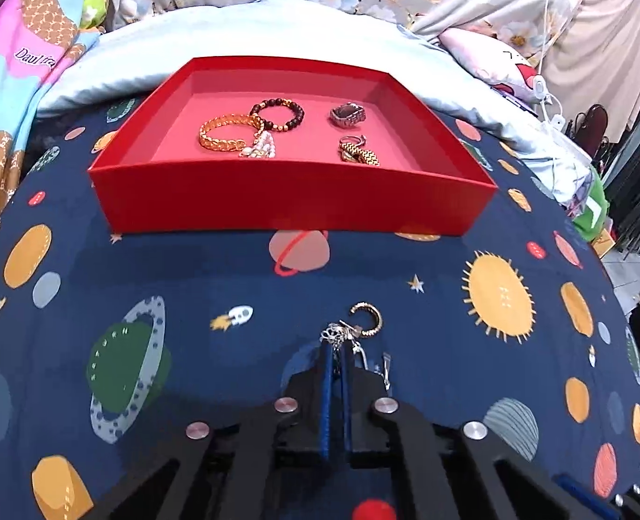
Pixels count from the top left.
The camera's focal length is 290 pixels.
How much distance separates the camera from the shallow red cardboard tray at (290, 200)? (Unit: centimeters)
Roughly 15.0 cm.
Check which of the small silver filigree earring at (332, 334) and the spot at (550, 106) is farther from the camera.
Looks like the spot at (550, 106).
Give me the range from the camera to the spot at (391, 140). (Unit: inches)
Estimated at 10.7 in.
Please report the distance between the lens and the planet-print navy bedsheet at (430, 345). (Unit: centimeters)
The planet-print navy bedsheet at (430, 345) sits about 14.0 cm away.
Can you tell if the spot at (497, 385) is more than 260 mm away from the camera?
no
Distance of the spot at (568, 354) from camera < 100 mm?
no
